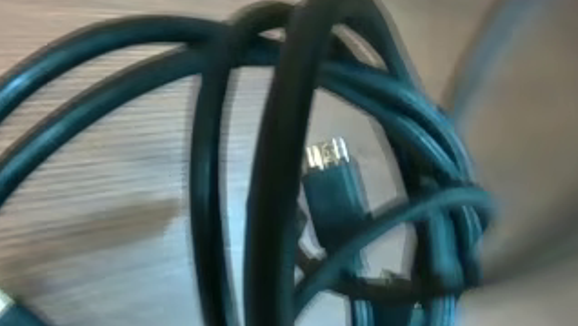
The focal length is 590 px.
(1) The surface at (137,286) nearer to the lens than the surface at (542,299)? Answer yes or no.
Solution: Yes
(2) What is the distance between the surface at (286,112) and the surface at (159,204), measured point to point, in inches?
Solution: 6.4
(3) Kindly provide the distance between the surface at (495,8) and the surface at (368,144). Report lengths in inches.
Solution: 8.1
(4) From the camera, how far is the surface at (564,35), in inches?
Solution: 22.1
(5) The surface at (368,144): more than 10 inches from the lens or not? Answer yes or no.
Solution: Yes
